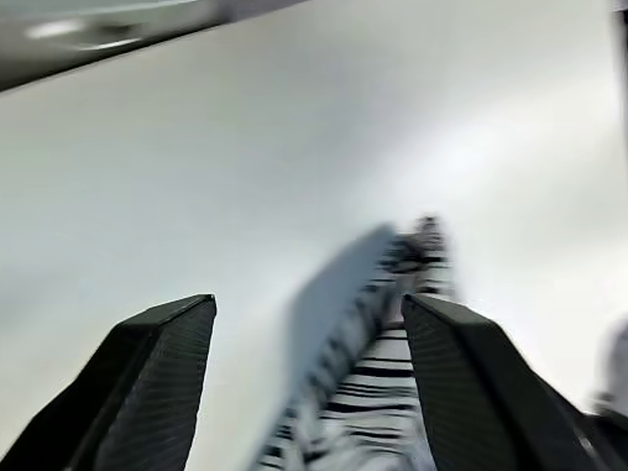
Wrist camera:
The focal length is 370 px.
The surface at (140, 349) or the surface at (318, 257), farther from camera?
the surface at (318, 257)
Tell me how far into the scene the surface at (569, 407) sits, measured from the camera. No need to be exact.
6 centimetres
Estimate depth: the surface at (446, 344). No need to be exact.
7 centimetres
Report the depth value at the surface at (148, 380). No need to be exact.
6 centimetres
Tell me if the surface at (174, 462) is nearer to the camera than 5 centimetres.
no
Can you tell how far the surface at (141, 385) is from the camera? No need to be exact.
6 centimetres
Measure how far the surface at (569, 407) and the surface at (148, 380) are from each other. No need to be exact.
7 centimetres
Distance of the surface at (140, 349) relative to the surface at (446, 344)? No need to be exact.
6 centimetres
